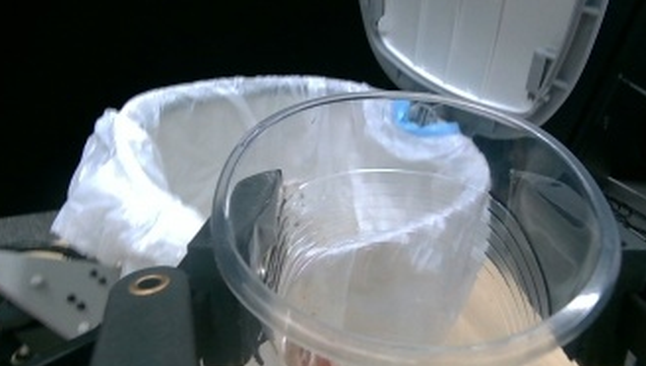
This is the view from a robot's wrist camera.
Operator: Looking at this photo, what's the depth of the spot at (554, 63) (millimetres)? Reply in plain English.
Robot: The camera is 217 millimetres from the spot at (554, 63).
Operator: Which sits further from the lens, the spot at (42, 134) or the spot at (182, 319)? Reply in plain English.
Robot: The spot at (42, 134) is deeper.
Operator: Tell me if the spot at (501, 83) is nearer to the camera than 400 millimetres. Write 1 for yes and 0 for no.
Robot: 1
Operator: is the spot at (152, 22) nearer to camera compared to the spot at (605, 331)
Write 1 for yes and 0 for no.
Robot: 0
